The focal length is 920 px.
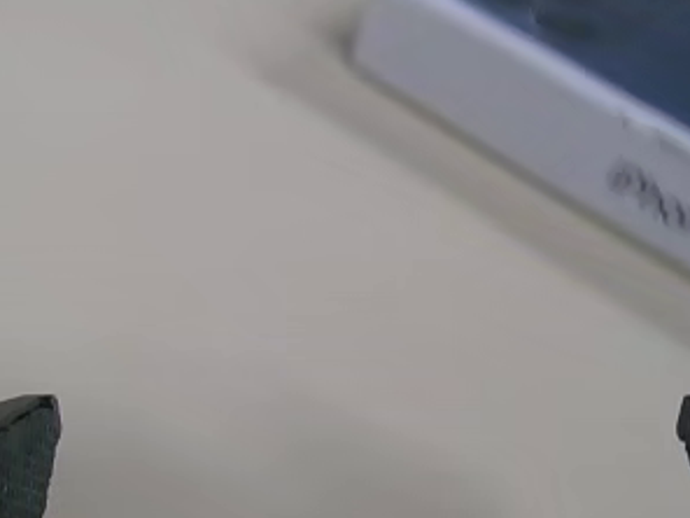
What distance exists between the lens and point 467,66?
232 millimetres

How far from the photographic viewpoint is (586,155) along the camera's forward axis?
223mm

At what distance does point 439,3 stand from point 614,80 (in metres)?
0.05

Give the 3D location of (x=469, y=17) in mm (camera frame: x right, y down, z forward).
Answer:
(30, -57, 229)

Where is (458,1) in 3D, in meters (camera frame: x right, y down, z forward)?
(0.027, -0.062, 0.233)

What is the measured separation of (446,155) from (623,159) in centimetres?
4.1

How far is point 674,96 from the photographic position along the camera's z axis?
0.22 meters

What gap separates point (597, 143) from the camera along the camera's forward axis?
8.70 inches

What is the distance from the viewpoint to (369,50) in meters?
0.24

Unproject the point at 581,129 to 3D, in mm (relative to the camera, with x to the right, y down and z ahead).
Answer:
(55, -30, 222)

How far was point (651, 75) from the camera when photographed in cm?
22.9

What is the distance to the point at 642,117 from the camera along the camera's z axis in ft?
0.70

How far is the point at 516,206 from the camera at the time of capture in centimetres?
22.2

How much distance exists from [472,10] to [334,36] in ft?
0.14

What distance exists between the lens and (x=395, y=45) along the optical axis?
9.44 inches
